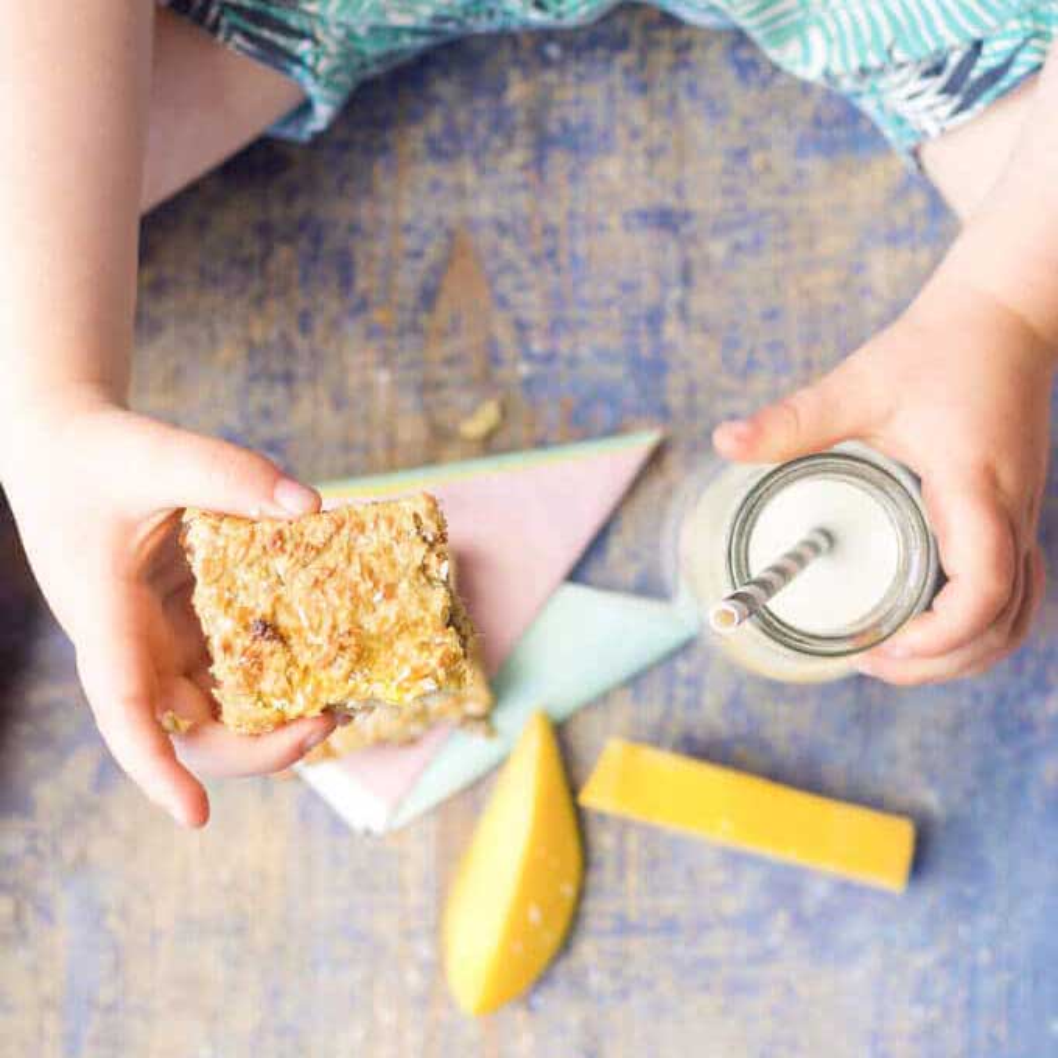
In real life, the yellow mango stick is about 9 centimeters long.
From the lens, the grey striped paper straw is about 43 centimeters away.
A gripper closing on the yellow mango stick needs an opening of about 2 centimeters.
